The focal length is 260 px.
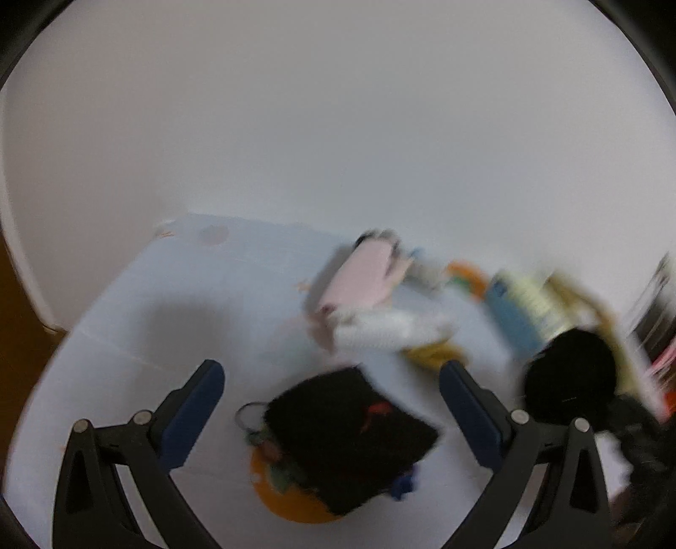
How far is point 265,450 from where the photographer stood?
0.156 metres

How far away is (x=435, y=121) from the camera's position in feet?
0.919

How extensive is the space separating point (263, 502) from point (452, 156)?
0.435 m

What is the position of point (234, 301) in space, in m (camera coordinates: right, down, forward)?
(-0.105, 0.019, 0.270)

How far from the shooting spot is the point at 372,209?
37.7 cm

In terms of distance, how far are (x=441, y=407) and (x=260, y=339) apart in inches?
7.32

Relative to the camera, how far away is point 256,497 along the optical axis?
0.128 meters

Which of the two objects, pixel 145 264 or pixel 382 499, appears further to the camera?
pixel 145 264

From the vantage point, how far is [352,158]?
0.331 meters

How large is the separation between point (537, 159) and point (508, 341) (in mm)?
289

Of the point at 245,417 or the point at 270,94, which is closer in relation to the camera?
the point at 245,417

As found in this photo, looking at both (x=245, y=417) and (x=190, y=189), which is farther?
(x=190, y=189)

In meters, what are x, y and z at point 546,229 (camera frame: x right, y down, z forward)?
(0.398, -0.102, 0.351)

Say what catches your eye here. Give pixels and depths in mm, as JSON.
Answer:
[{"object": "white tablecloth", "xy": [169, 321], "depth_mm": 230}, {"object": "pink folded cloth", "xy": [363, 275], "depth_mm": 259}, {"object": "yellow cloth", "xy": [435, 355], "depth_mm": 216}]

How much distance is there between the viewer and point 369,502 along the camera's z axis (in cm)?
13.6

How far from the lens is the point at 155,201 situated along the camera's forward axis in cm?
38.7

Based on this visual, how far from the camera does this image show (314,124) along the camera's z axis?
0.304 meters

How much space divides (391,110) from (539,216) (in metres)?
0.314
